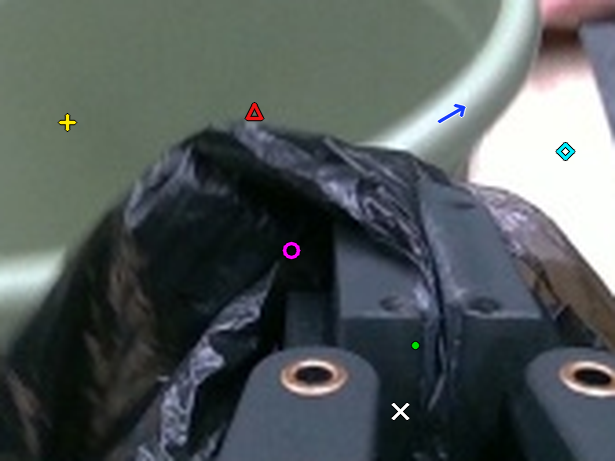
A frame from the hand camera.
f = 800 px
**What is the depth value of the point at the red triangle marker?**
30.6cm

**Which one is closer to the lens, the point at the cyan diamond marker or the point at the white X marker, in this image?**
The point at the white X marker

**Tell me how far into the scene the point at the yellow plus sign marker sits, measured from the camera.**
30.6cm

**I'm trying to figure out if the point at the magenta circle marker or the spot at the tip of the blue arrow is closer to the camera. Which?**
The point at the magenta circle marker

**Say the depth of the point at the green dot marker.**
7.7cm

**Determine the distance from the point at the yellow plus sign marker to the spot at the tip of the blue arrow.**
20.1cm

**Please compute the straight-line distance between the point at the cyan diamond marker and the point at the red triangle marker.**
22.0cm

